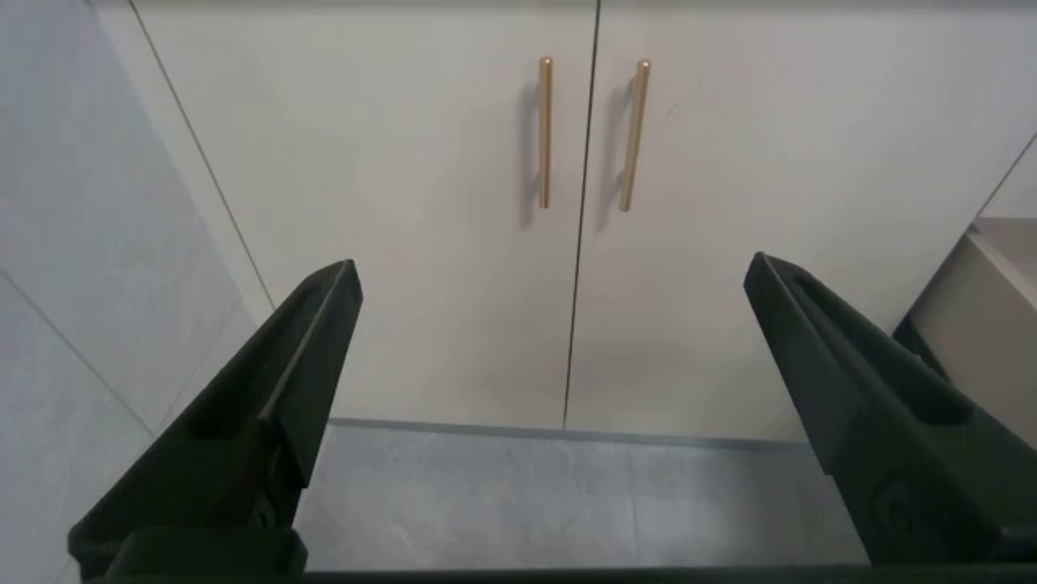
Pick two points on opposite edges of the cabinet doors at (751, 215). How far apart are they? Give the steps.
Physical size ≈ 39.2 cm
Edge pixels: (585, 210), (969, 222)
Size in pixels = √((969 − 585)² + (222 − 210)²) = 384 px
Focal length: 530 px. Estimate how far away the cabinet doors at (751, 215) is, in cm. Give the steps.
Depth = focal length × physical size ÷ size in pixels = 530 × 39.2 ÷ 384 = 54.1 cm
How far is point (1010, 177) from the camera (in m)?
0.491
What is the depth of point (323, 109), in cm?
48.5
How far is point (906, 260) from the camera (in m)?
0.567
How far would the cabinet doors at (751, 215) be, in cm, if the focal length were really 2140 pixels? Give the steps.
Depth = focal length × physical size ÷ size in pixels = 2140 × 39.2 ÷ 384 = 218.5 cm
